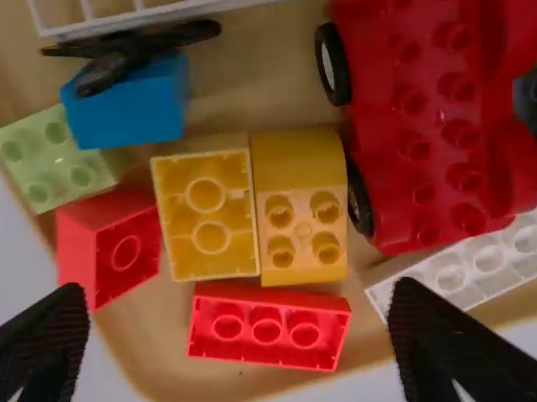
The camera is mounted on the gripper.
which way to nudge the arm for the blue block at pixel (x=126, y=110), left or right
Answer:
left
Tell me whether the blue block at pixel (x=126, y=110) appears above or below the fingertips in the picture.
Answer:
above
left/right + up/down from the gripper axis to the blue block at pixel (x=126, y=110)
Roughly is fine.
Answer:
left: 3 centimetres, up: 3 centimetres
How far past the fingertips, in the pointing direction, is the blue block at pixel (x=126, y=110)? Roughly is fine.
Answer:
4 centimetres
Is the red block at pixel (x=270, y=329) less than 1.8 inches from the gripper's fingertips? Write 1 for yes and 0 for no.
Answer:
0
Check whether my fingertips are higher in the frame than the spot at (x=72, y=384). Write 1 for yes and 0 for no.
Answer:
1
